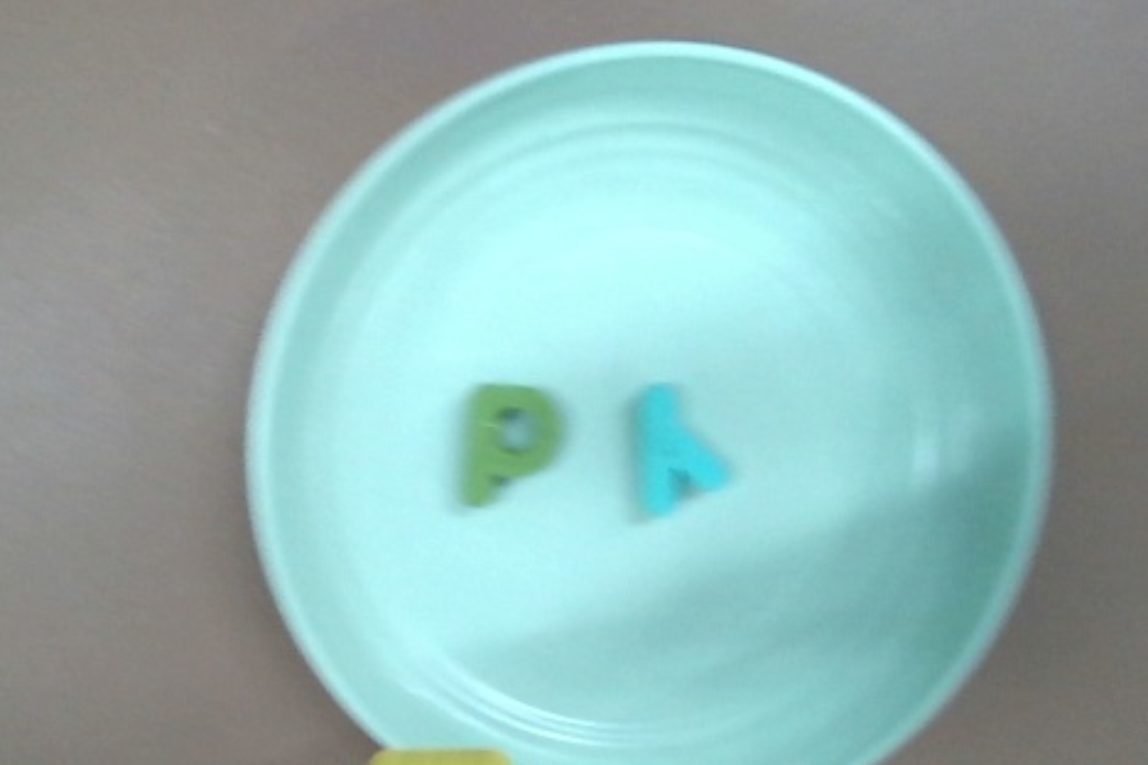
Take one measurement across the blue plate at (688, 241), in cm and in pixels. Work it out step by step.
Real span ≈ 19.9 cm
Edge pixels: (293, 269), (1012, 596)
Span in pixels = sqrt((1012 - 293)^2 + (596 - 269)^2) = 790 px
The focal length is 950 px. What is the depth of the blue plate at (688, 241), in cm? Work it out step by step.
Depth = focal length * real span / span in pixels = 950 * 19.9 / 790 = 23.9 cm
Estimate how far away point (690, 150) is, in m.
0.237
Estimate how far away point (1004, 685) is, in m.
0.273
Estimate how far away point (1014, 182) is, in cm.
25.2
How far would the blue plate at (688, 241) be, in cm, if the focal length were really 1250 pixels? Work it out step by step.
Depth = focal length * real span / span in pixels = 1250 * 19.9 / 790 = 31.5 cm
